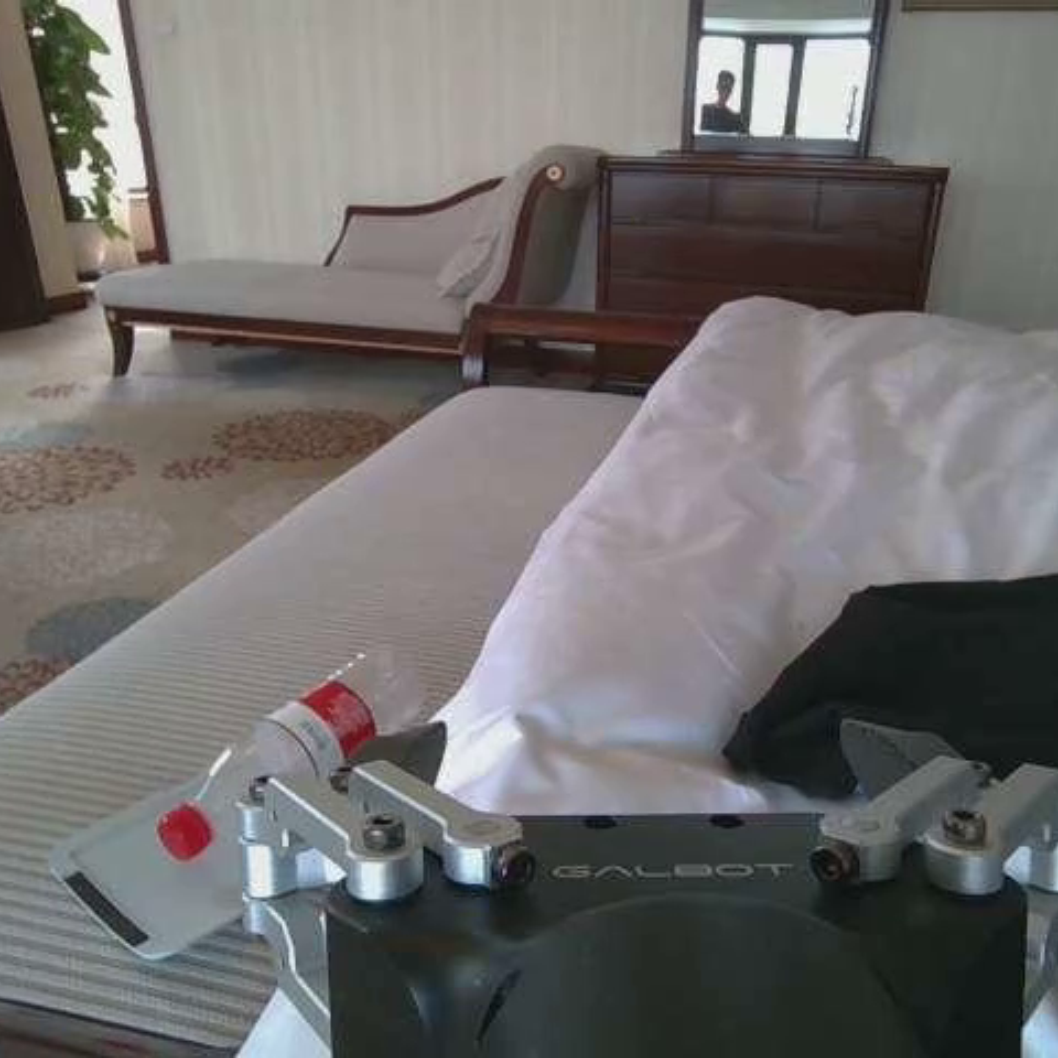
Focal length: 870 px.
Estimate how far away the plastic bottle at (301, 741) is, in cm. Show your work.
Actual size ≈ 20.8 cm
Opposite edges: (156, 832), (411, 674)
Apparent size = sqrt((411 - 156)^2 + (832 - 674)^2) = 300 px
Depth = focal length * actual size / apparent size = 870 * 20.8 / 300 = 60.3 cm
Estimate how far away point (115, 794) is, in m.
0.623
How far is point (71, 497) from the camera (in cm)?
230.7
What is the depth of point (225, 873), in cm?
54.2
